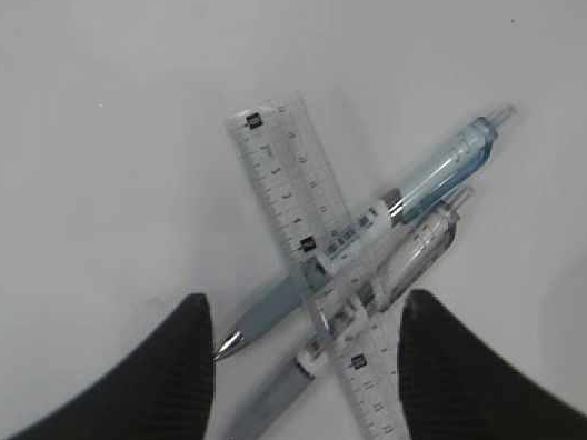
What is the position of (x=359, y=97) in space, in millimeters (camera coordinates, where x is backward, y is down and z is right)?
(-209, -48, 26)

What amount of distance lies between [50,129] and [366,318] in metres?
0.14

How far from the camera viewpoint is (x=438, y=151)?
20.8 cm

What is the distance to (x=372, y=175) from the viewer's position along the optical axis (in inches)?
8.42

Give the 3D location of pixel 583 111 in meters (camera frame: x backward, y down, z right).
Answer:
(-0.214, -0.043, 0.115)

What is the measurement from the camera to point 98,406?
0.08 m

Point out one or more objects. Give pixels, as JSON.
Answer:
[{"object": "clear ruler", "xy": [291, 181]}]

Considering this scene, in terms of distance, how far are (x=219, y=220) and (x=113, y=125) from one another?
0.05 meters

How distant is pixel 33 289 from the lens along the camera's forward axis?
0.22 metres

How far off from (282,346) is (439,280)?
69 millimetres

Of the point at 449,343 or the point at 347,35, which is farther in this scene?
the point at 347,35

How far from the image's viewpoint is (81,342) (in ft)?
0.72

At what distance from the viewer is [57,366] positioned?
221 millimetres

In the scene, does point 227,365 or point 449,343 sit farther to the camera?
point 227,365

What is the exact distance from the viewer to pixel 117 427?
0.07m

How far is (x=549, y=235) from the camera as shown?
0.22 m

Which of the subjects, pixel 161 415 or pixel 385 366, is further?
pixel 385 366

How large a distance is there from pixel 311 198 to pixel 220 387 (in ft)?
0.28
